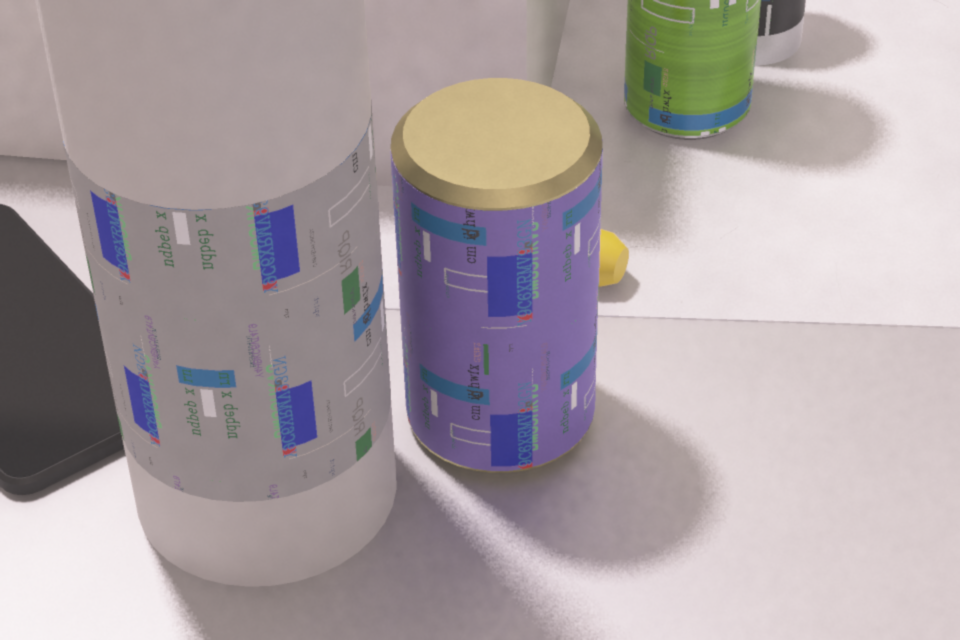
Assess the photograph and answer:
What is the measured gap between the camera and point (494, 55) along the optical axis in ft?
2.40

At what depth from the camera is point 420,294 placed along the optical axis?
0.62 m

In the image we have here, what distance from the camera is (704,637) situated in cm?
60.8

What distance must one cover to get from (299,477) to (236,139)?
0.13 m

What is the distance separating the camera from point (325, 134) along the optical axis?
1.727 ft

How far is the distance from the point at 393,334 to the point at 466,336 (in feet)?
0.33

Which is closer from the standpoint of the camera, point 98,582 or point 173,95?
point 173,95

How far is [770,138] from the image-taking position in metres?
0.80

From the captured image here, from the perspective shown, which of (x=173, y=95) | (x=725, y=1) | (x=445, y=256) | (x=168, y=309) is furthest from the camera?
(x=725, y=1)

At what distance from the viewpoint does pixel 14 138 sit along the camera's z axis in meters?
0.79

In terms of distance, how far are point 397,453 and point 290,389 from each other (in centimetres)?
10.4

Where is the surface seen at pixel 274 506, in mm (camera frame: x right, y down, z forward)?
(-64, 58, 603)

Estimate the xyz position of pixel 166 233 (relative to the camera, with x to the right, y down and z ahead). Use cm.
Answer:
(-8.5, -2.4, 53.1)

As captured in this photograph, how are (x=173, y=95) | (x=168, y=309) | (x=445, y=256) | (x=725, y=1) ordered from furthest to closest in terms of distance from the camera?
(x=725, y=1)
(x=445, y=256)
(x=168, y=309)
(x=173, y=95)

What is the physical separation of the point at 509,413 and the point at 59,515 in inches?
6.10

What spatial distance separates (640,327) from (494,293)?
126mm

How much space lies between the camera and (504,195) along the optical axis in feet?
1.91

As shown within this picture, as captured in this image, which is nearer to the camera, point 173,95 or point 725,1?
point 173,95

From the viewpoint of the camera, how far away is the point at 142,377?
0.58m

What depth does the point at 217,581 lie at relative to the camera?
0.63 metres

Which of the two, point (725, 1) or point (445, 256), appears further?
point (725, 1)

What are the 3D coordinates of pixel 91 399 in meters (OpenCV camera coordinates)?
(-0.136, 0.028, 0.681)

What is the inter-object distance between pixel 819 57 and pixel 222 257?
38.9 cm
